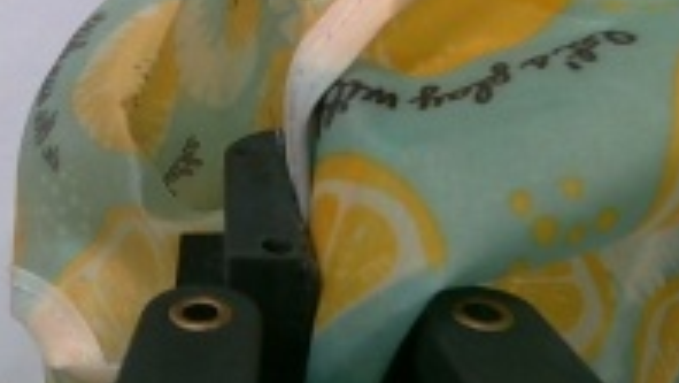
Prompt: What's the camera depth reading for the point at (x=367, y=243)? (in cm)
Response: 8.3

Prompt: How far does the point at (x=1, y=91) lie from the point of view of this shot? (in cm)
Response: 33.1

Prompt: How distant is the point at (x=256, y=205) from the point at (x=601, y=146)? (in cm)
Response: 3.9

